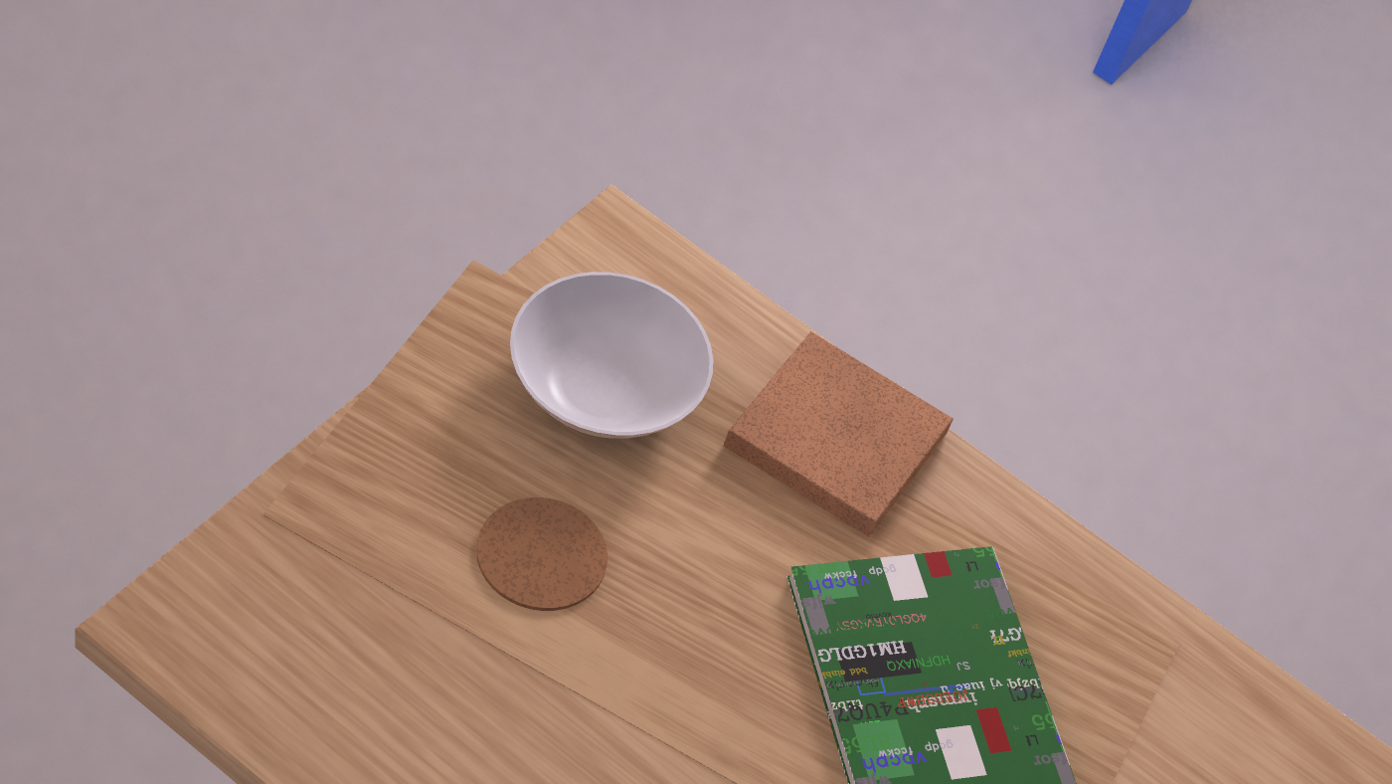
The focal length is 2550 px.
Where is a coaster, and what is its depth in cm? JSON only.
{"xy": [542, 553], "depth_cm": 184.3}
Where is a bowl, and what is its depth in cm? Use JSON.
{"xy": [610, 354], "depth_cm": 196.4}
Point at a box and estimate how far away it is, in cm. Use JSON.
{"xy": [838, 433], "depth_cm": 193.8}
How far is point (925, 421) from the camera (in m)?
1.961
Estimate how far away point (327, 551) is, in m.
1.815
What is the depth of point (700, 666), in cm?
181.6
